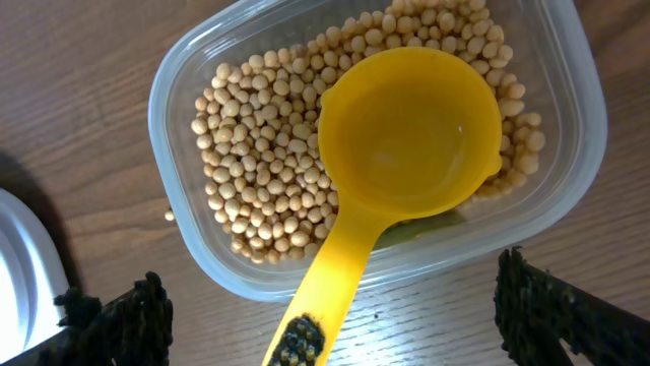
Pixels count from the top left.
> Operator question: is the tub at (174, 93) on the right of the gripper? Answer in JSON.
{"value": false}
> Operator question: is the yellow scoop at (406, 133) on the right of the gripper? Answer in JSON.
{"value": true}
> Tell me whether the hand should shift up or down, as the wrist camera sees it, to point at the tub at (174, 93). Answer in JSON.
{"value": "up"}
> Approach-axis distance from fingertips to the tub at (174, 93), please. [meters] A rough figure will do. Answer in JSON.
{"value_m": 0.07}
